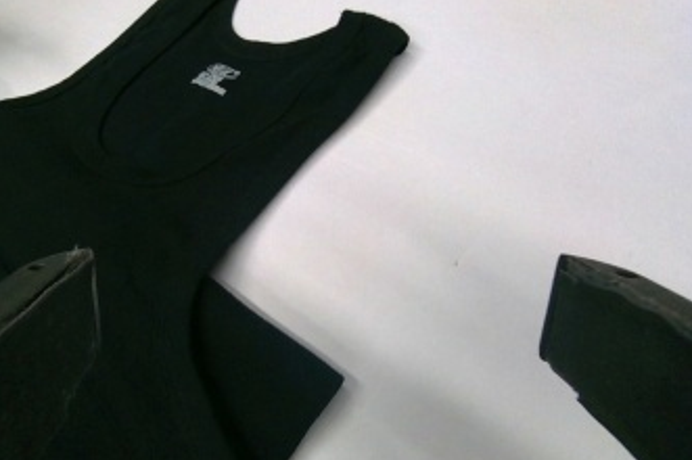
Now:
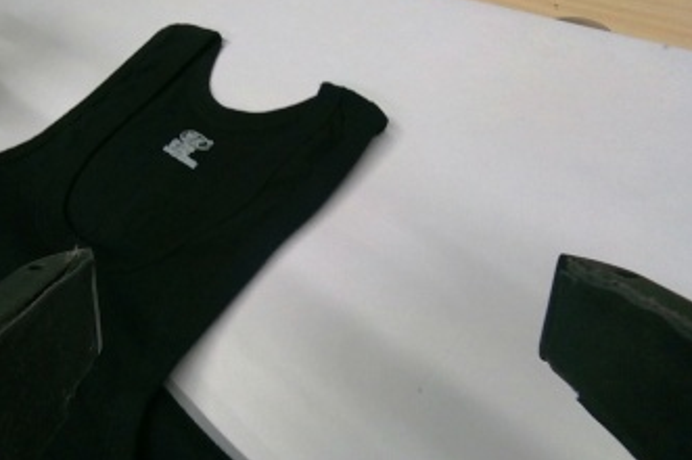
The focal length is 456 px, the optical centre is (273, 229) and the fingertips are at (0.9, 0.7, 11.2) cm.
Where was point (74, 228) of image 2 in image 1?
[109, 153]
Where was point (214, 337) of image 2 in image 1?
[255, 233]
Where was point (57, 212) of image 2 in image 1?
[92, 139]
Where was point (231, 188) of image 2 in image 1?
[261, 108]
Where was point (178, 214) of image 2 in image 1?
[211, 133]
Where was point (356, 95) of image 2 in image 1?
[377, 18]
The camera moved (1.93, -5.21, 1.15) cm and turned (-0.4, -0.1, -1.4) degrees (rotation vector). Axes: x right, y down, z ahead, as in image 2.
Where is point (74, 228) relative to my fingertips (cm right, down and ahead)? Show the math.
Same point in image 1: (109, 153)
Lens distortion: small
Without the rotation = (109, 153) rotated by (0.4, 0.1, 1.4) degrees = (112, 146)
Parallax in y = 146 - 228 = -82 px
Pixels from centre = 146 - 229 = -83 px
Depth = (focal length * move down - pixels from centre * move ahead) / parallax = (456 * (-5.21) - (-83) * 1.15) / (-82) = (-2375.76 - (-95.45)) / (-82) = -2280.31 / (-82) = 27.8 cm
Right of the camera = (x - centre x) * depth / focal length = (74 - 273) * 27.8 / 456 = -12.1 cm
Down from the camera = (y - centre y) * depth / focal length = (228 - 229) * 27.8 / 456 = -0.1 cm
Offset = (right, down, depth) - fingertips = (-12.1, -0.1, 27.8) - (0.9, 0.7, 11.2) = (-13.0, -0.8, 16.6) cm
Between the fingers? no
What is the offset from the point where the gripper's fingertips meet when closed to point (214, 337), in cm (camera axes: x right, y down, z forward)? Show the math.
Same point in image 1: (255, 233)
Lens distortion: small
Without the rotation = (255, 233) rotated by (0.4, 0.1, 1.4) degrees = (256, 229)
Parallax in y = 229 - 337 = -108 px
Pixels from centre = 229 - 229 = 0 px
Depth = (focal length * move down - pixels from centre * move ahead) / parallax = (456 * (-5.21) - 0 * 1.15) / (-108) = (-2375.76 - 0) / (-108) = -2375.76 / (-108) = 22.0 cm
Right of the camera = (x - centre x) * depth / focal length = (214 - 273) * 22.0 / 456 = -2.8 cm
Down from the camera = (y - centre y) * depth / focal length = (337 - 229) * 22.0 / 456 = 5.2 cm
Offset = (right, down, depth) - fingertips = (-2.8, 5.2, 22.0) - (0.9, 0.7, 11.2) = (-3.7, 4.5, 10.8) cm
Between the fingers? no
